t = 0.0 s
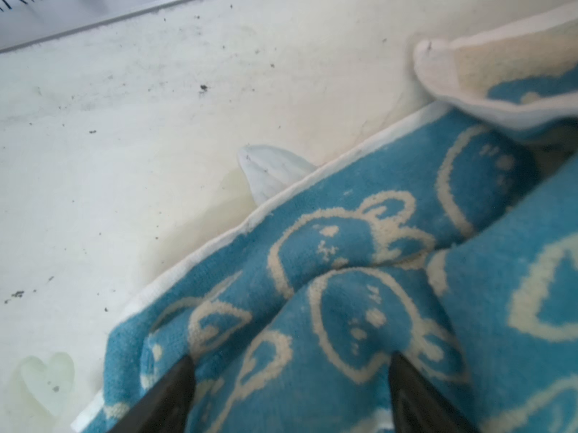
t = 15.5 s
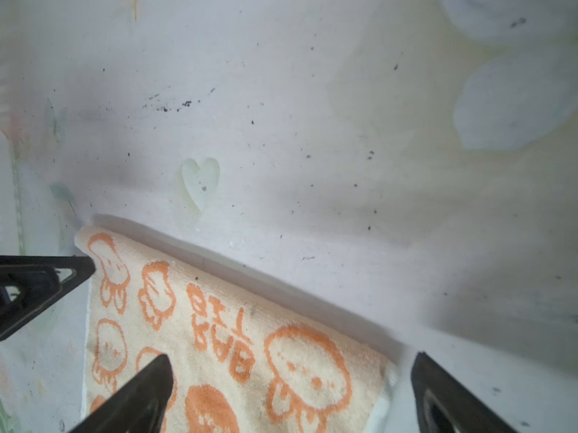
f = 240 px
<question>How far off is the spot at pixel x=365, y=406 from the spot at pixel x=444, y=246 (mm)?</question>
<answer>79 mm</answer>
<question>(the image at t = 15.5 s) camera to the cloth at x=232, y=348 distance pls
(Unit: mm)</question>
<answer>148 mm</answer>
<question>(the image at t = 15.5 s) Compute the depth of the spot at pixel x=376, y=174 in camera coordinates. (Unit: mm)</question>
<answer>113 mm</answer>
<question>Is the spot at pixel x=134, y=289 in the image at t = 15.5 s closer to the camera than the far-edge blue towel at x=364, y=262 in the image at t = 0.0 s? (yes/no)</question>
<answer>No</answer>
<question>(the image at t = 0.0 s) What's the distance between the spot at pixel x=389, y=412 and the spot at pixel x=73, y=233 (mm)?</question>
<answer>171 mm</answer>
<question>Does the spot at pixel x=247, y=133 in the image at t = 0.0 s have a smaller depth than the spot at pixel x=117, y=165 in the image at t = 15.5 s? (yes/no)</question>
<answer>Yes</answer>
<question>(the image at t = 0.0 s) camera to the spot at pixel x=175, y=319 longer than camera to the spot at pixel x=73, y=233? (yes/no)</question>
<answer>No</answer>
